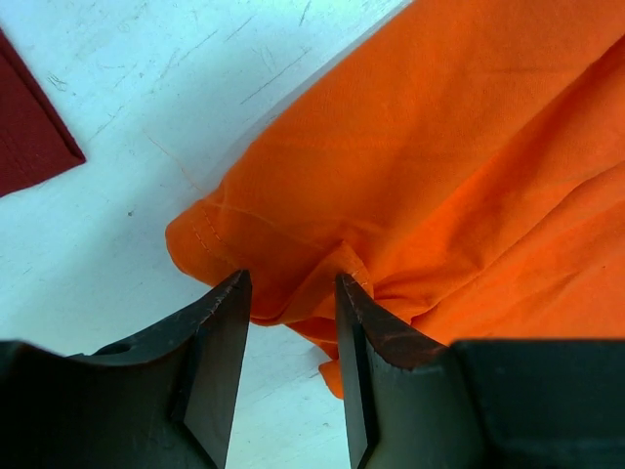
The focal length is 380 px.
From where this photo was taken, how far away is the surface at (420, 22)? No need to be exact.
12 cm.
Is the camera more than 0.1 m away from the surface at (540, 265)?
Yes.
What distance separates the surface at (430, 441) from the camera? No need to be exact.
4 cm.
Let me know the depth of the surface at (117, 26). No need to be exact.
12 cm.
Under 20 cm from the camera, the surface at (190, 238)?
Yes.
